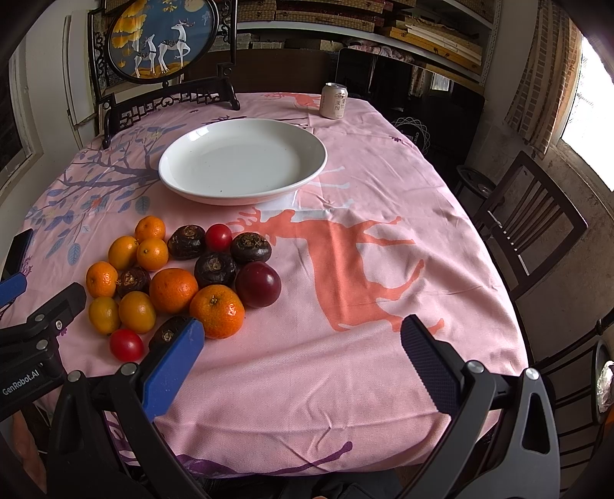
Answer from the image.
Along the viewing direction, how far away is the point at (411, 78) (inches)? No need to be exact.
73 in
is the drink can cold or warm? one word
Can't tell
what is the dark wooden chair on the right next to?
It's next to the wall, below the window.
How much deeper does the point at (381, 261) sit in the image than the point at (196, 297) (inches)? No need to be exact.
3 in
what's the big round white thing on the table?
An empty shallow dish
What is the distance between the camera and the pink tablecloth seen at (365, 369) (inches)? No need to be exact.
7 in
